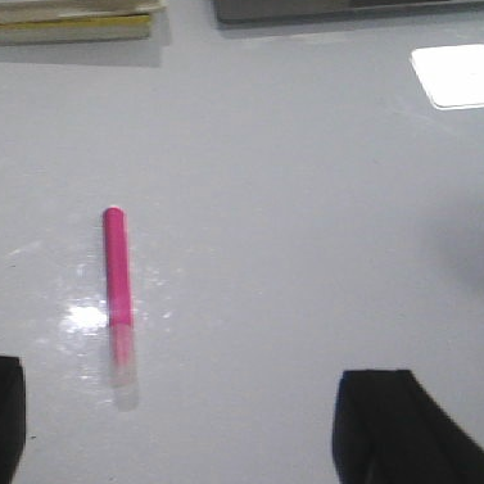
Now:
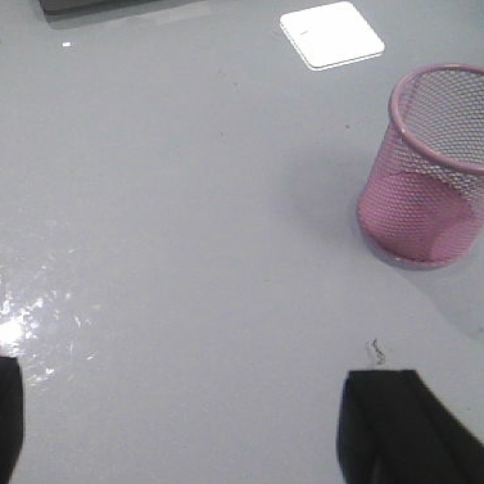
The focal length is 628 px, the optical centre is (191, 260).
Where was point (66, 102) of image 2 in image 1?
[224, 108]
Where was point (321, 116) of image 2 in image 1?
[480, 158]
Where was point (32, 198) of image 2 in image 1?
[181, 195]
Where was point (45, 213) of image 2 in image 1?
[191, 212]
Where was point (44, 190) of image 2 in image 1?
[192, 189]
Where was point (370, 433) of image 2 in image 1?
on the gripper
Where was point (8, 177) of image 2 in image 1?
[161, 172]
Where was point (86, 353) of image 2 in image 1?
[213, 352]
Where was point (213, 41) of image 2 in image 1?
[377, 68]
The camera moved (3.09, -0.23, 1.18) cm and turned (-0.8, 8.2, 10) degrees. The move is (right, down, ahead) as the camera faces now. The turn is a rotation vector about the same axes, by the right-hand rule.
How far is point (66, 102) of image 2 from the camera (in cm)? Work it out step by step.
Match in image 1: (224, 108)
Lens distortion: small
Corrected for the turn = (224, 108) rotated by (0.8, -8.2, -10) degrees = (106, 102)
Disparity in x = 106 - 66 = 40 px
Pixels from centre = 106 - 191 = -85 px
Depth = (focal length × move right - pixels from centre × move ahead) / disparity = (628 × 3.09 - (-85) × 1.18) / 40 = (1940.52 - (-100.3)) / 40 = 2040.82 / 40 = 51.0 cm
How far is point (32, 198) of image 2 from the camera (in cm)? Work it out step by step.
Match in image 1: (181, 195)
Lens distortion: small
Corrected for the turn = (181, 195) rotated by (0.8, -8.2, -10) degrees = (78, 196)
Disparity in x = 78 - 32 = 46 px
Pixels from centre = 78 - 191 = -113 px
Depth = (focal length × move right - pixels from centre × move ahead) / disparity = (628 × 3.09 - (-113) × 1.18) / 46 = (1940.52 - (-133.34)) / 46 = 2073.86 / 46 = 45.1 cm
